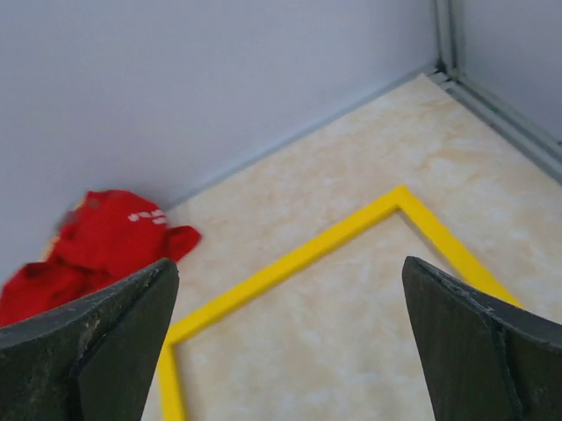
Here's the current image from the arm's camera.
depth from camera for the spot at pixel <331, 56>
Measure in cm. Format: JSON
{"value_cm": 53.8}
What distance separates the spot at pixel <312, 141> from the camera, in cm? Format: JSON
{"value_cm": 55.9}
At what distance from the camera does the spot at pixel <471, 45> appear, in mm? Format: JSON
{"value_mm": 502}
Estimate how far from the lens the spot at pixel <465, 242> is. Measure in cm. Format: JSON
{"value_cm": 37.4}
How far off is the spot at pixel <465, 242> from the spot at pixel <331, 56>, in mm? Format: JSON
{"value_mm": 322}
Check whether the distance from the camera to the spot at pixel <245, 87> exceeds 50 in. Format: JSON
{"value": false}
